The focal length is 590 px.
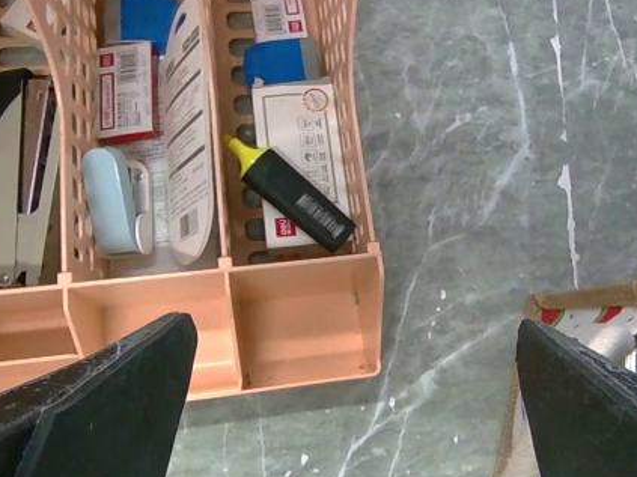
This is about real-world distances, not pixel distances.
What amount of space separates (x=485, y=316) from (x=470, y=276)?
0.031 m

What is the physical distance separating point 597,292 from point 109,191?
11.34 inches

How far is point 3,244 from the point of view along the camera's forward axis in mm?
367

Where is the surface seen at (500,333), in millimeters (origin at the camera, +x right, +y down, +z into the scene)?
(128, 67, 403)

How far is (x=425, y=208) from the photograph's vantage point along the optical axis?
0.426 m

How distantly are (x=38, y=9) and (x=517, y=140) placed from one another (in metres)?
0.328

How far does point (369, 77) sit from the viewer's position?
45.3cm

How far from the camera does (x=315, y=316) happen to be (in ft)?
1.296

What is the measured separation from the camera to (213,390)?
343 millimetres

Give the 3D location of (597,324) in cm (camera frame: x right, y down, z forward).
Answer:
(15.3, 4.7, 31.1)

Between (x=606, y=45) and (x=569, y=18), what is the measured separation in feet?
0.124

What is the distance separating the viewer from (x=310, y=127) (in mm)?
392

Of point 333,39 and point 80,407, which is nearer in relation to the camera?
point 80,407

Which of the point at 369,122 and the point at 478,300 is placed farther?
the point at 369,122

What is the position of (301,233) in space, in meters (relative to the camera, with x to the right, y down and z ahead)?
(-0.010, -0.003, 0.371)

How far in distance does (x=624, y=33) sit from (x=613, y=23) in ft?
0.042

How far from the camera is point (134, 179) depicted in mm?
384

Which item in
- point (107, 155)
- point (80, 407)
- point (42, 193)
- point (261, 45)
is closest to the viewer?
point (80, 407)

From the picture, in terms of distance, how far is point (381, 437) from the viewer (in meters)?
0.378

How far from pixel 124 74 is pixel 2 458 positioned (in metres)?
0.374

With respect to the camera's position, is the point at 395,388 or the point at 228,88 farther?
the point at 228,88

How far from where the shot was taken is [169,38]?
40.8 cm

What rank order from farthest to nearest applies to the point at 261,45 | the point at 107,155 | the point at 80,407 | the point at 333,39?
the point at 261,45
the point at 333,39
the point at 107,155
the point at 80,407
